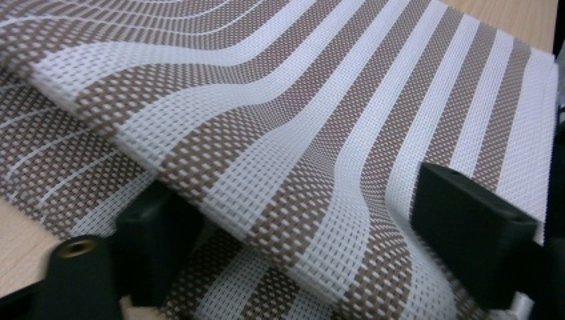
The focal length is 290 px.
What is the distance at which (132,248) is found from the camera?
6.1cm

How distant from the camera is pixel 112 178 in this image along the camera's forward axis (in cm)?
8.9

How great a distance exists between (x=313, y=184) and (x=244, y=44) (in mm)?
103

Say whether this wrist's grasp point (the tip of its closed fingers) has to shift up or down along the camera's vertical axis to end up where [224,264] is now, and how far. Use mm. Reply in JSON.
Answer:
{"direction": "down", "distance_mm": 22}

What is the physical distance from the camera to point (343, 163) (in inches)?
4.16

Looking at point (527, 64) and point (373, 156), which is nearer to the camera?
point (373, 156)

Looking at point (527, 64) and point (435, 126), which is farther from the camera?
point (527, 64)

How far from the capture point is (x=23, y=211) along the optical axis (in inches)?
3.56

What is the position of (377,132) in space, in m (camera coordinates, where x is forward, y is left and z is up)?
(0.123, -0.040, 0.012)

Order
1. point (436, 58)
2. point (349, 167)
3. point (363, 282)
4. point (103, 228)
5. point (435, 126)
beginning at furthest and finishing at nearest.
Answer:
point (436, 58) → point (435, 126) → point (349, 167) → point (103, 228) → point (363, 282)

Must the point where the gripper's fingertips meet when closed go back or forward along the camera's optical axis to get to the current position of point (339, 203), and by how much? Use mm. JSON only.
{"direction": "back", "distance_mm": 45}

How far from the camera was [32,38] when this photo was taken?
0.200 feet

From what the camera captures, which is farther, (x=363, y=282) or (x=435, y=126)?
(x=435, y=126)

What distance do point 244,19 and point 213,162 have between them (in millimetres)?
122

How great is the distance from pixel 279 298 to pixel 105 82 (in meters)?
0.07

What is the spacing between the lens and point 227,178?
0.195 ft

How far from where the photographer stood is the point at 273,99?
0.12 meters

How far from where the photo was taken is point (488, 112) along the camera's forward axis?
15.1 centimetres

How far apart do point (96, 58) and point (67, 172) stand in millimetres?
38

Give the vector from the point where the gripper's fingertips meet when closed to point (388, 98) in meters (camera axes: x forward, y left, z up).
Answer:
(0.030, -0.043, 0.039)

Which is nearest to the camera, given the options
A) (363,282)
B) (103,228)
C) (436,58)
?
(363,282)

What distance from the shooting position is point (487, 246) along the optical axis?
0.205 feet

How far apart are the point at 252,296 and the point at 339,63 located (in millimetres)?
119

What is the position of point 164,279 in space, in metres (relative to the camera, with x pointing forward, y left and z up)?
(0.066, 0.027, -0.027)

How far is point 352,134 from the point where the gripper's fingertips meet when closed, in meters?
0.03

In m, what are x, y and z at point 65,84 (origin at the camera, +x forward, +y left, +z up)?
(0.059, 0.044, 0.016)
